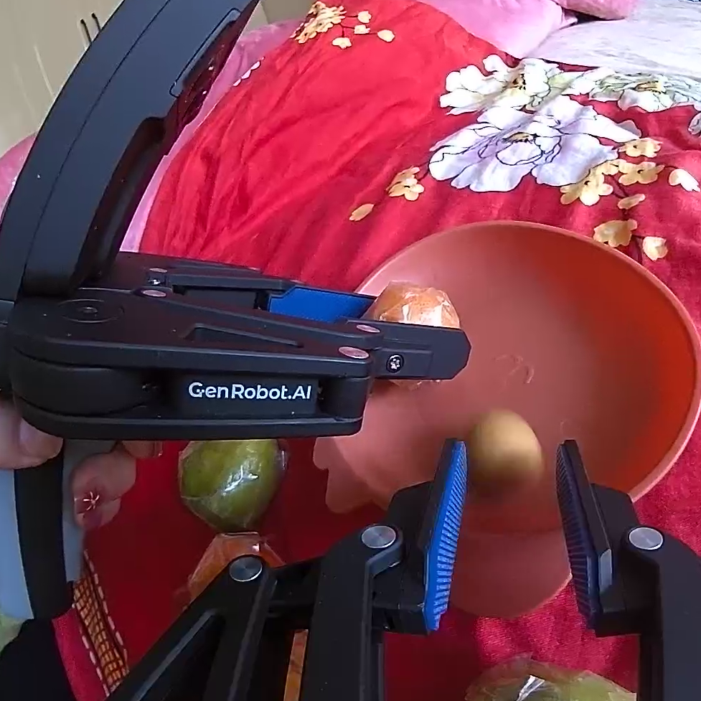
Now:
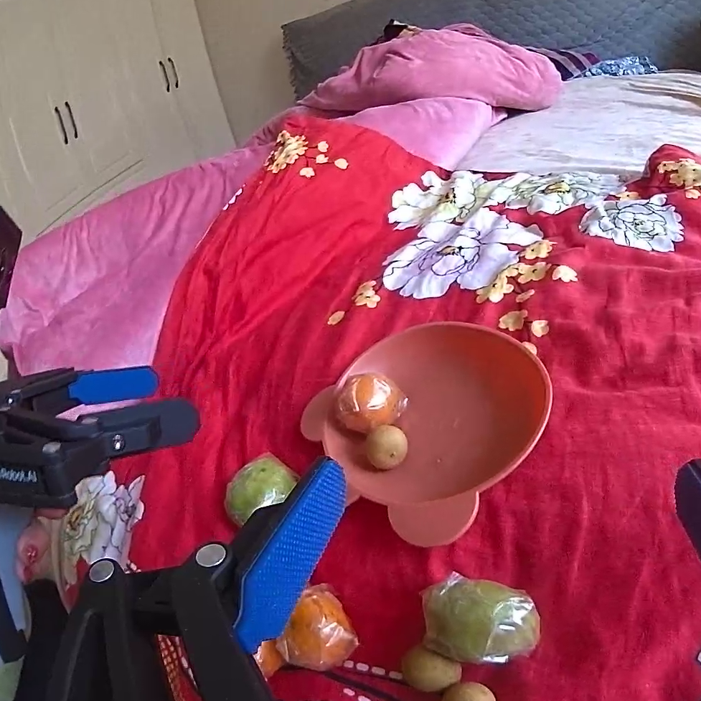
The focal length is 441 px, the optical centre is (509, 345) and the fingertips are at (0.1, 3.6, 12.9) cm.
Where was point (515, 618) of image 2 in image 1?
out of view
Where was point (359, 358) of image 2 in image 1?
[389, 262]
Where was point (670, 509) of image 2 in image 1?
out of view
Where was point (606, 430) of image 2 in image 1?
out of view
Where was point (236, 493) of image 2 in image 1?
[189, 468]
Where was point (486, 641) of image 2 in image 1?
out of view
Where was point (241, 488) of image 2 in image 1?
[196, 462]
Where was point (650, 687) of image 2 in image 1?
out of view
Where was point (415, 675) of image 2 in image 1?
out of view
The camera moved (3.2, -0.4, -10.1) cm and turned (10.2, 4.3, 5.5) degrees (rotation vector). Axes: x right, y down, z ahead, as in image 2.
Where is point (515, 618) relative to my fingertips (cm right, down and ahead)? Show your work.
Same point in image 1: out of view, so can't triangulate
Depth by eye ~ 15.4 cm
Right of the camera ~ 0.2 cm
Down from the camera ~ 11.1 cm
From the fingertips = (right, down, depth) - fingertips = (0.2, 11.1, 15.4) - (0.1, 3.6, 12.9) = (0.1, 7.5, 2.5) cm
Between the fingers? no
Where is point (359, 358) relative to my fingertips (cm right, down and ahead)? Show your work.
Same point in image 1: (389, 262)
Lens distortion: small
Without the rotation = (389, 262) rotated by (-10.2, -4.3, -5.5) degrees = (351, 354)
Disparity in x = 351 - 359 = -8 px, too small to triangulate
Depth by eye ~ 30.7 cm
Right of the camera ~ -10.8 cm
Down from the camera ~ 1.0 cm
From the fingertips = (right, down, depth) - fingertips = (-10.8, 1.0, 30.7) - (0.1, 3.6, 12.9) = (-10.9, -2.6, 17.8) cm
Between the fingers? no
